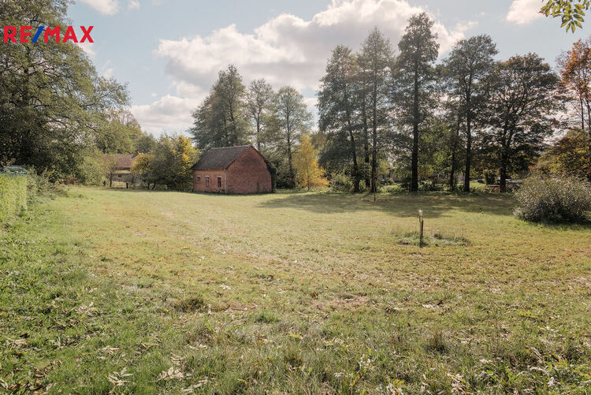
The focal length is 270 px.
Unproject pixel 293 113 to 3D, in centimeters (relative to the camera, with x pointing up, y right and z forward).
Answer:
(1354, -32, 4288)

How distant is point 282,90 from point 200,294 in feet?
138

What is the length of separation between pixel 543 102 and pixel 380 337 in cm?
3469

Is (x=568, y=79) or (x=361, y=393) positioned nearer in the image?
(x=361, y=393)

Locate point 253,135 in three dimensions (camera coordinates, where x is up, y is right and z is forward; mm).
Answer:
(11178, -7570, 47938)

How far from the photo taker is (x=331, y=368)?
119 inches

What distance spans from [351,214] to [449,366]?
14.1 meters

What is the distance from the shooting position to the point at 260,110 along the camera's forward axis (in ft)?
161

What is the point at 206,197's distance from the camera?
2711 cm

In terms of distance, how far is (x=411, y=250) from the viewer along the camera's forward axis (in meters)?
8.84

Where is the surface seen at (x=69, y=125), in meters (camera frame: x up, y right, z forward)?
(4.92, -15.49, 18.31)

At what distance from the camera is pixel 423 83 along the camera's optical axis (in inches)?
1074

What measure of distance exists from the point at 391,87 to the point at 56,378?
1248 inches

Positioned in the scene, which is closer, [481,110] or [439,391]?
[439,391]

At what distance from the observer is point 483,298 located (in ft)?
17.6

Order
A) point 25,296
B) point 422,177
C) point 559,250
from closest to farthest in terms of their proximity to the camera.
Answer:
point 25,296, point 559,250, point 422,177

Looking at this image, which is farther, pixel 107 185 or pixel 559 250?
pixel 107 185

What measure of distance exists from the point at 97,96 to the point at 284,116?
2671 cm

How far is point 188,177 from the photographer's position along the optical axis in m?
37.7

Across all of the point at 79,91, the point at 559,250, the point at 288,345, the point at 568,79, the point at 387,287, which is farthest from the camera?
the point at 568,79

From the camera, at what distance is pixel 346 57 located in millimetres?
30688

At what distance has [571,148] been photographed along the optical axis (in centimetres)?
2150

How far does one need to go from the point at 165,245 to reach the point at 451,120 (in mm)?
30263
